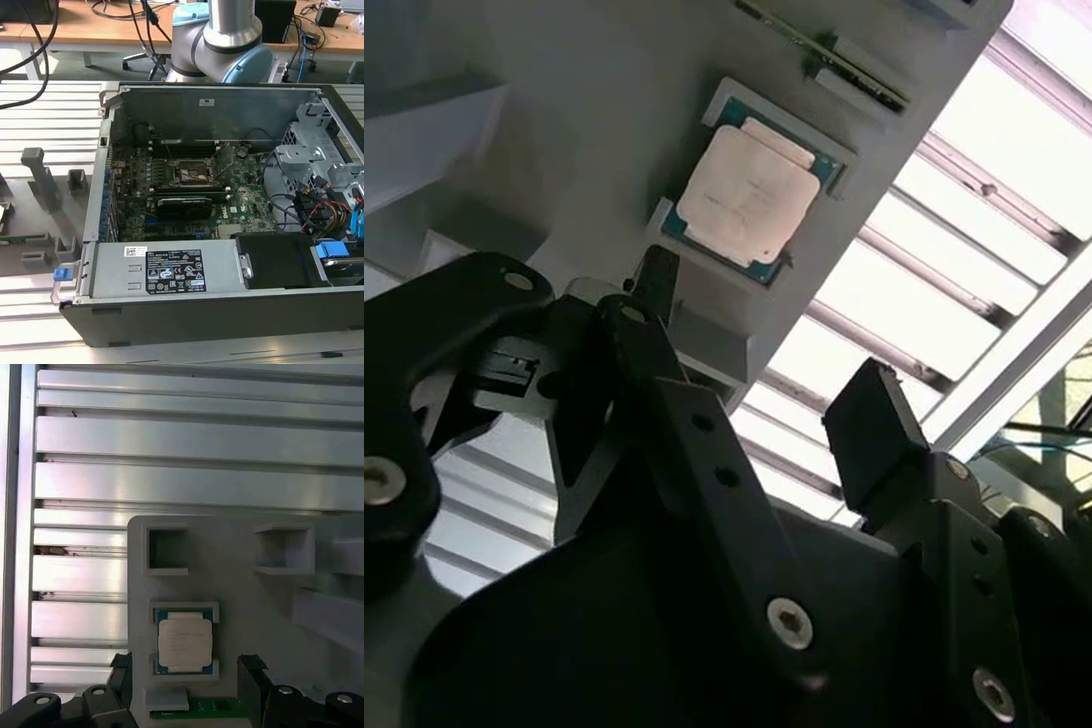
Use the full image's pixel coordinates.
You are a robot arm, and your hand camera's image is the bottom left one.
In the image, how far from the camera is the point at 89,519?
25.4cm

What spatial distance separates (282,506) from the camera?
0.874 feet

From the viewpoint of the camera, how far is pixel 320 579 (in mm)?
263

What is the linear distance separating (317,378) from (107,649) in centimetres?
30.1

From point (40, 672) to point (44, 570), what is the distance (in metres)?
0.090

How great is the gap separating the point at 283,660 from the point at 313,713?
17.0 cm

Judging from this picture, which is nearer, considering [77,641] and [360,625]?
[360,625]

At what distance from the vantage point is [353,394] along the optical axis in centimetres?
27.1

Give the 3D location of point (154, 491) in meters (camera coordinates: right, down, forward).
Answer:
(-0.024, -0.047, 0.258)

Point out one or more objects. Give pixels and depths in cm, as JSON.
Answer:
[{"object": "cpu", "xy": [184, 641], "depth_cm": 23.8}, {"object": "grey holder", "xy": [259, 599], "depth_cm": 25.8}]

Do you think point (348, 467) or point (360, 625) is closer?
point (360, 625)

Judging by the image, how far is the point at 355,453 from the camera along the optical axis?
27.1 centimetres

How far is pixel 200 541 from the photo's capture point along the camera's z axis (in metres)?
0.254

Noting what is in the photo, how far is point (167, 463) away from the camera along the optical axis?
260 mm

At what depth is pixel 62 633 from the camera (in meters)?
0.252

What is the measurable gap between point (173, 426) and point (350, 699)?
0.229 metres

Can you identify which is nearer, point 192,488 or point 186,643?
point 186,643

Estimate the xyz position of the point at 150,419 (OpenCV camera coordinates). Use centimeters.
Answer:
(-2.7, -11.0, 25.9)
